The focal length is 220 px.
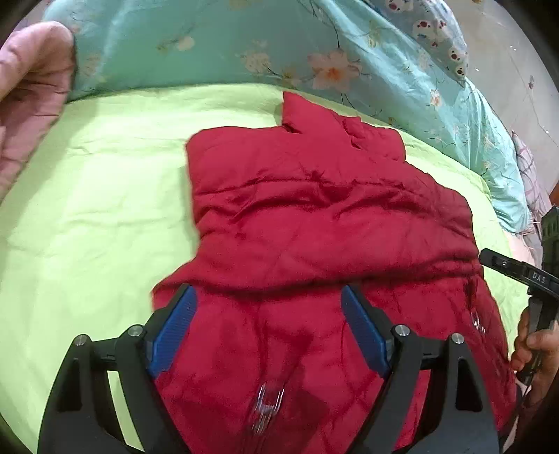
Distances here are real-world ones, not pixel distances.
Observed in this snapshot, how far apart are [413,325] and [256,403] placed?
0.176 m

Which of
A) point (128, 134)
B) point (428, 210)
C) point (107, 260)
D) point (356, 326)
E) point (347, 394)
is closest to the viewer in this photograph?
point (356, 326)

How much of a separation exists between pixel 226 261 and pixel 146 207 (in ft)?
0.448

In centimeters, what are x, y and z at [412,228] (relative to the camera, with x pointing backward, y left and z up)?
(-19.5, -15.2, 0.1)

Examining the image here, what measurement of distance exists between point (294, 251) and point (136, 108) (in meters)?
0.379

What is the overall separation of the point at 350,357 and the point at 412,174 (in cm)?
21.7

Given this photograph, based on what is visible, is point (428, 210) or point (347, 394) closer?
point (347, 394)

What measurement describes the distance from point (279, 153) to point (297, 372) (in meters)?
0.187

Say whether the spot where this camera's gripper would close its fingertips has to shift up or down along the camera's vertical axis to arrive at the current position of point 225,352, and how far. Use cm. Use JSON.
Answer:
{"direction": "down", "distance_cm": 5.4}

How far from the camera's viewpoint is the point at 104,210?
206mm

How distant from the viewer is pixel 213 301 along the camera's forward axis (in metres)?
0.154

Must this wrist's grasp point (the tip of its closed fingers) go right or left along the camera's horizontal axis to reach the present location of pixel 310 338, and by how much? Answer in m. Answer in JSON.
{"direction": "right", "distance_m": 0.031}

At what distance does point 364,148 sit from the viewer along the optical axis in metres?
0.324

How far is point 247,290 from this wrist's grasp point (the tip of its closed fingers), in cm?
2.9

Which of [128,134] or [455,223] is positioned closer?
[455,223]

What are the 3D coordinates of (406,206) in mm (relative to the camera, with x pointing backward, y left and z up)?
(-195, -144, 24)

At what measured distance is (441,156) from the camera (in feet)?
1.544

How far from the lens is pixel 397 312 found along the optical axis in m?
0.187

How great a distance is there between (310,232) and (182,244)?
0.126 meters

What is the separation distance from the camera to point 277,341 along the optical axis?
0.474 feet

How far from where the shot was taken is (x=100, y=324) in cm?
13.7

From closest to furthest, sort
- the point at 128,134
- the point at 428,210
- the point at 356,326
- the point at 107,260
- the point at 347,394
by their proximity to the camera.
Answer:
the point at 356,326, the point at 347,394, the point at 107,260, the point at 428,210, the point at 128,134

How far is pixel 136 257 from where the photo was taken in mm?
183

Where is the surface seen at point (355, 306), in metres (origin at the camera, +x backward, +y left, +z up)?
(-0.092, -0.040, -0.037)

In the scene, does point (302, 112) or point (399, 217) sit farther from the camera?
point (302, 112)

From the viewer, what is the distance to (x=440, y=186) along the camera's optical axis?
0.255 metres

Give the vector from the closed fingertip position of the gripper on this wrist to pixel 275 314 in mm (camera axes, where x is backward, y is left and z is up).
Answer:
(-26, -4, -31)
